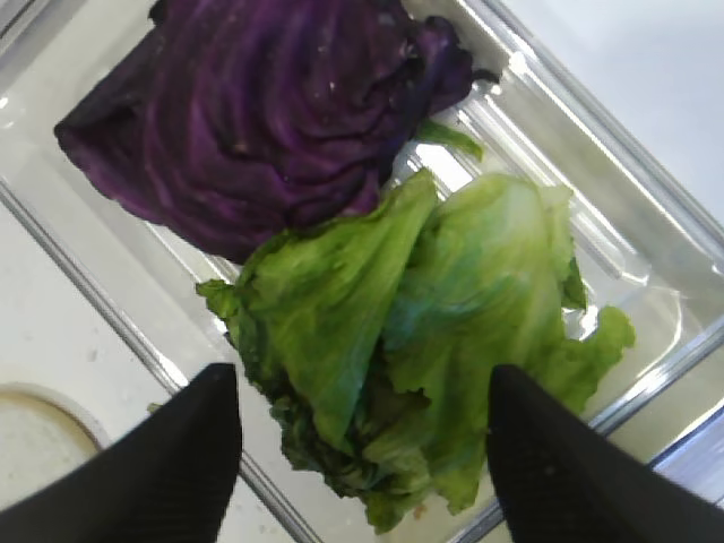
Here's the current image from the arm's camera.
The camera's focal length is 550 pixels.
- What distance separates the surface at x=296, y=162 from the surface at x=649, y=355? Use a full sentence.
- The straight-line distance between the surface at x=296, y=162 and the surface at x=649, y=355 is 0.132 m.
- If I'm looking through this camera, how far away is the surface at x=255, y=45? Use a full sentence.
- The depth of the surface at x=255, y=45 is 0.156 m.
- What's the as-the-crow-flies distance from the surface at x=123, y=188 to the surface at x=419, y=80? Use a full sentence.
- distance from the surface at x=123, y=188 to the surface at x=419, y=80 is roughly 0.109 m
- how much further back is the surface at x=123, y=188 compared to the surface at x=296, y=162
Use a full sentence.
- The extra depth of the surface at x=123, y=188 over the surface at x=296, y=162 is 0.036 m.
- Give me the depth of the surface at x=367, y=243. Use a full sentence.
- The camera's distance to the surface at x=367, y=243 comes out to 0.152 m.
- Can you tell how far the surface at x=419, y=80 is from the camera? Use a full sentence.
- The surface at x=419, y=80 has a depth from the camera of 0.162 m.
